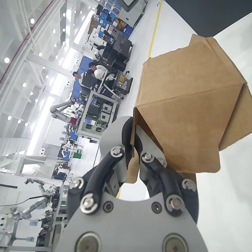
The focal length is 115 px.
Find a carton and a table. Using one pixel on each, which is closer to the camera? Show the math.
Carton: pixel (189, 95), depth ≈ 8.6 cm
Table: pixel (246, 191), depth ≈ 25.1 cm
Compare the depths: 8.6 < 25.1
Answer: carton
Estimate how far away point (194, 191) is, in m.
0.068
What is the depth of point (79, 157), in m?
6.090
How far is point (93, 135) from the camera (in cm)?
292.5
